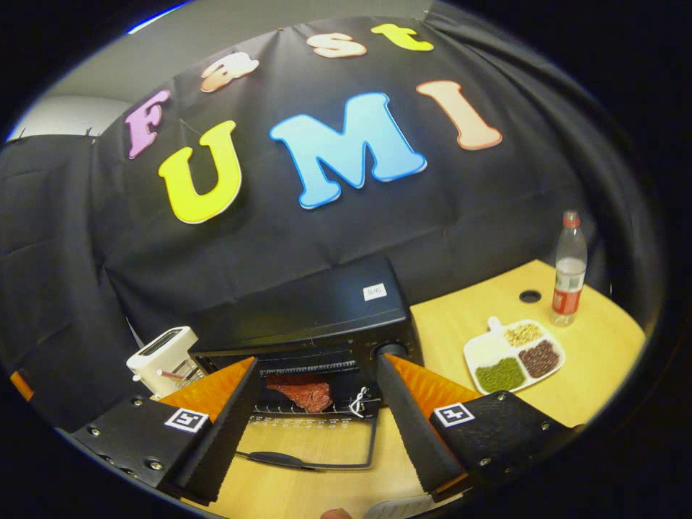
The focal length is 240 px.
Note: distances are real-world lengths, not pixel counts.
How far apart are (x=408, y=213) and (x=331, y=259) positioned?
0.757 ft

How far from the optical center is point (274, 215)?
56.8cm

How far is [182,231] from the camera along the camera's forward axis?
0.588 metres

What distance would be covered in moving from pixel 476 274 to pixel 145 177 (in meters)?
1.128

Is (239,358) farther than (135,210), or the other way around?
(135,210)

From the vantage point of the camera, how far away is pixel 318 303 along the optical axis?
0.326 metres

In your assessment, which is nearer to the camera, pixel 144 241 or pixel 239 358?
pixel 239 358

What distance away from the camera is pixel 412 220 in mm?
545

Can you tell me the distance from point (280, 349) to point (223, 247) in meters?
0.472

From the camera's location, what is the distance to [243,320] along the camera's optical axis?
0.338 m

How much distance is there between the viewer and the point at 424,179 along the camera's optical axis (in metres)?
0.530

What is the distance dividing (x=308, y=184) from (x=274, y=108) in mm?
309

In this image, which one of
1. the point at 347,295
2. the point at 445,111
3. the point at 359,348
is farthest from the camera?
the point at 445,111

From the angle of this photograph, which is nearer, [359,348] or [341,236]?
[359,348]

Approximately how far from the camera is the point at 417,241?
54.9cm

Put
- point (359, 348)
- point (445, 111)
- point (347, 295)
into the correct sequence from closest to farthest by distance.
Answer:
1. point (359, 348)
2. point (347, 295)
3. point (445, 111)

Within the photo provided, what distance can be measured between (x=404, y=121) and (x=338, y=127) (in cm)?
18.3

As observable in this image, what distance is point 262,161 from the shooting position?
546 mm

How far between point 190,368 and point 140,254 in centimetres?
56.2

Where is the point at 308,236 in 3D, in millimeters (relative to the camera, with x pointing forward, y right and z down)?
(571, -92, -67)

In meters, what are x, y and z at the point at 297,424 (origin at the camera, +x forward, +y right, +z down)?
(0.262, -0.063, 0.286)

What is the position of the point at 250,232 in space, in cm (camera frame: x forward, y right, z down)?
(58.0, -25.4, -8.4)

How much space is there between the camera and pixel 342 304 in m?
0.301
